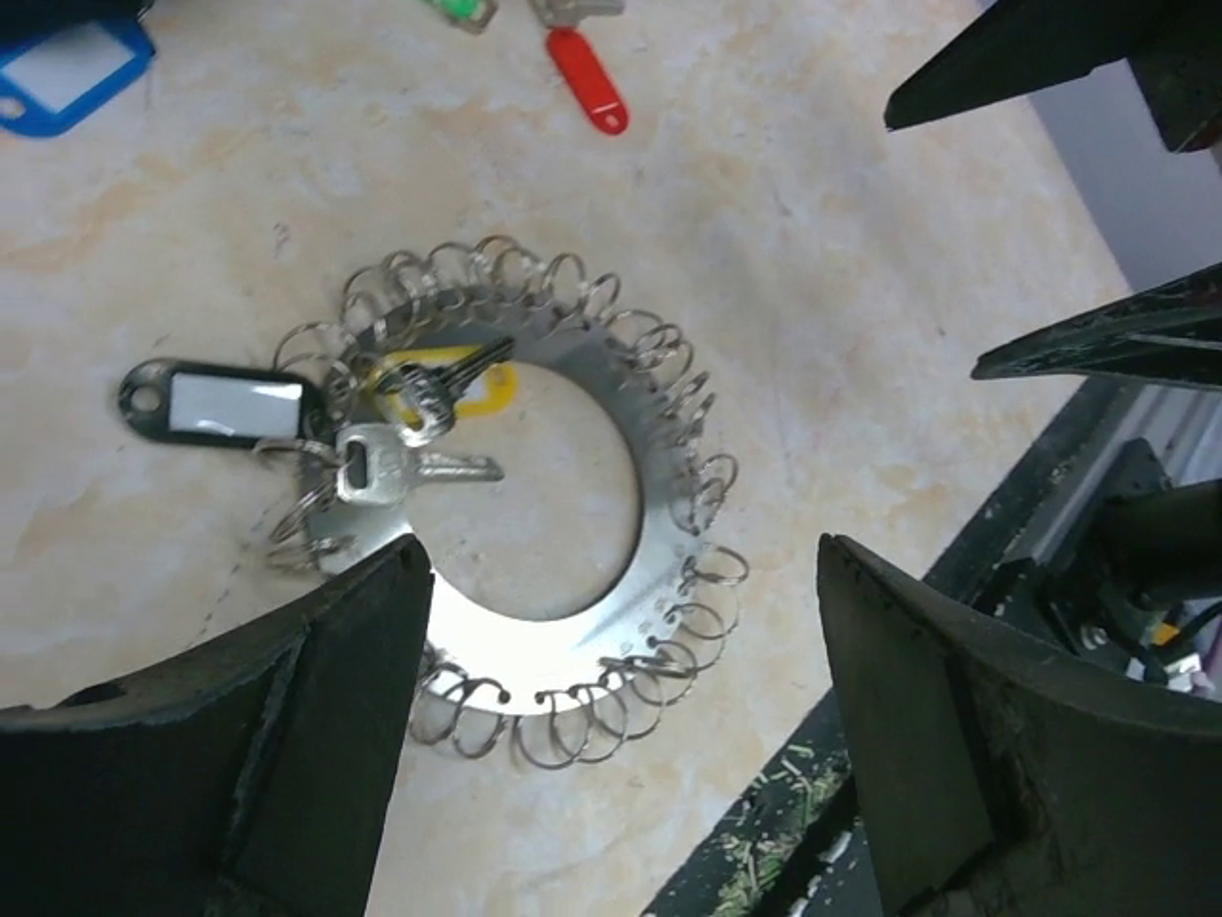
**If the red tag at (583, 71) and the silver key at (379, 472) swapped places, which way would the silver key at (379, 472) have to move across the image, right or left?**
right

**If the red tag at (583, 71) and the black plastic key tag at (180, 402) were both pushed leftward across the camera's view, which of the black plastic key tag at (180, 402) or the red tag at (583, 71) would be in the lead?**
the black plastic key tag

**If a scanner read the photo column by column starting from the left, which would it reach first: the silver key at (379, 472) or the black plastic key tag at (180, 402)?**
the black plastic key tag

